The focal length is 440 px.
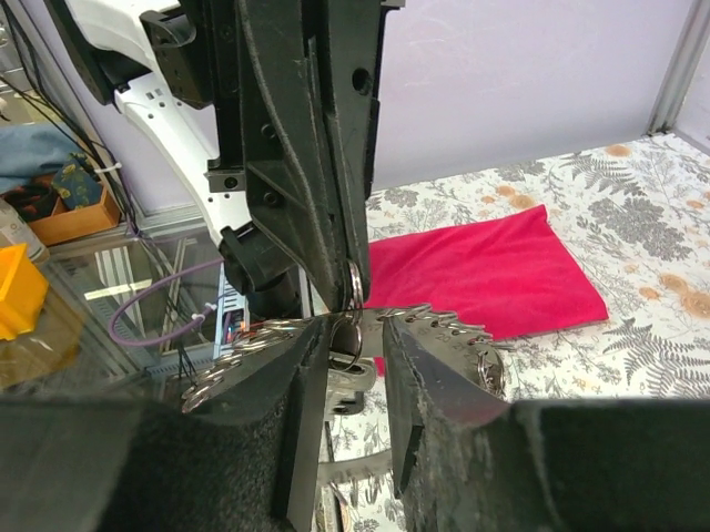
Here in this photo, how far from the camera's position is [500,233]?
624mm

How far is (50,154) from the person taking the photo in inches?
32.99

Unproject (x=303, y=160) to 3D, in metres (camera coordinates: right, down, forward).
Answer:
(-0.019, -0.038, 0.147)

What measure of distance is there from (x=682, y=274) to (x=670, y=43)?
0.459 meters

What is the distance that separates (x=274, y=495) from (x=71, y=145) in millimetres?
1002

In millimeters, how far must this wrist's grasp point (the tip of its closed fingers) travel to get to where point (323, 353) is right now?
24

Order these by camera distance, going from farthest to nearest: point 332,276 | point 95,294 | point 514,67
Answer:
point 514,67, point 95,294, point 332,276

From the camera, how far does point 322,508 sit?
15.97 inches

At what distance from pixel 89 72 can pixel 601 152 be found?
2.582 feet

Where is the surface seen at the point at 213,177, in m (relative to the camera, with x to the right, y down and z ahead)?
(-0.066, -0.042, 0.197)

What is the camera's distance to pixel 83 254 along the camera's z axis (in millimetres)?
743

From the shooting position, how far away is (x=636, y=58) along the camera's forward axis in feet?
2.473

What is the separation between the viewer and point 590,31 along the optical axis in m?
0.710

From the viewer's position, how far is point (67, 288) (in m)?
0.680

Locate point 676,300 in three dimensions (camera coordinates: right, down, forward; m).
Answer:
(0.389, 0.037, 0.527)

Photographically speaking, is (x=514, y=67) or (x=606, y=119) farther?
(x=606, y=119)

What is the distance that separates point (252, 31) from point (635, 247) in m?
0.624

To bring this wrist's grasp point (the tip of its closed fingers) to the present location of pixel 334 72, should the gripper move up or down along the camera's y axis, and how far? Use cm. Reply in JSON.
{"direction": "up", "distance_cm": 8.7}

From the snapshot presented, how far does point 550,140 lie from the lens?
84.0 centimetres

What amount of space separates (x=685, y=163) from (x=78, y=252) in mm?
1049

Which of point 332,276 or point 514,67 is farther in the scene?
point 514,67

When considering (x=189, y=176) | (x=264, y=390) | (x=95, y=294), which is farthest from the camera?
(x=95, y=294)

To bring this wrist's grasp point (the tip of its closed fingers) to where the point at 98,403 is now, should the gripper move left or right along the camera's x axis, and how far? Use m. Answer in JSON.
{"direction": "left", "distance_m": 0.020}

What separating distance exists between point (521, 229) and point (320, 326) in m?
0.547

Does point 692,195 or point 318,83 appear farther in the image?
point 692,195

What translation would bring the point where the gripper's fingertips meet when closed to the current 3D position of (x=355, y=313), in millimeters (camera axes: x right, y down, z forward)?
(0, -4, 0)

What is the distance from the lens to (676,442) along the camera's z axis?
32 mm
